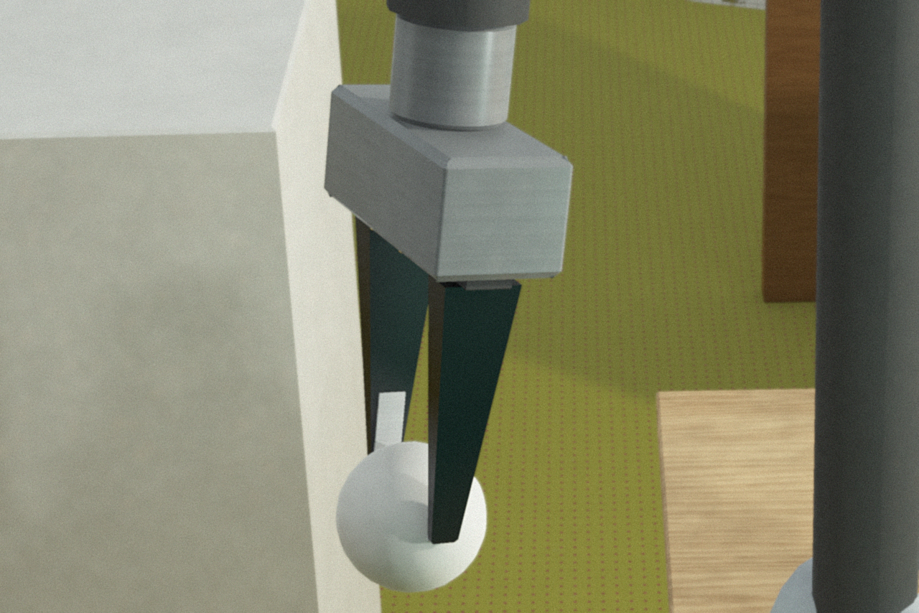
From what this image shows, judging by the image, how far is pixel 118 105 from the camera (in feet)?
6.75

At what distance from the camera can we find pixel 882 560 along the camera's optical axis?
132.3 centimetres

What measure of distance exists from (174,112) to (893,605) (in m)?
0.91

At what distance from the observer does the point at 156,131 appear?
2.01m

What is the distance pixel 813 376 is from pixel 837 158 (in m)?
2.17

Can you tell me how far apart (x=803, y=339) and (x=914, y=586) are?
212.2cm

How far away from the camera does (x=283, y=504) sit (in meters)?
2.18

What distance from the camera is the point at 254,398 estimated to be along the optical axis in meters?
2.12

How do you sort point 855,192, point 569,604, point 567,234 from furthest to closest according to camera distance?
point 567,234, point 569,604, point 855,192

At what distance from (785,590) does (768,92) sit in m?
2.08

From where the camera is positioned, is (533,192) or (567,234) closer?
(533,192)

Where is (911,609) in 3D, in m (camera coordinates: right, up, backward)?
(0.253, -0.170, -1.347)

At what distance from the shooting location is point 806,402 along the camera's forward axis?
1825mm

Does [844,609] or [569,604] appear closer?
[844,609]

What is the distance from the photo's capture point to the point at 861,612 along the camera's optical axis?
134.0 cm

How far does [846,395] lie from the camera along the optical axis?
4.194 ft

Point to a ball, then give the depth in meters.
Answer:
(400, 522), 1.034 meters

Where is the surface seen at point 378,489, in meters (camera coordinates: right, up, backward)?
(-0.035, -0.079, -1.040)
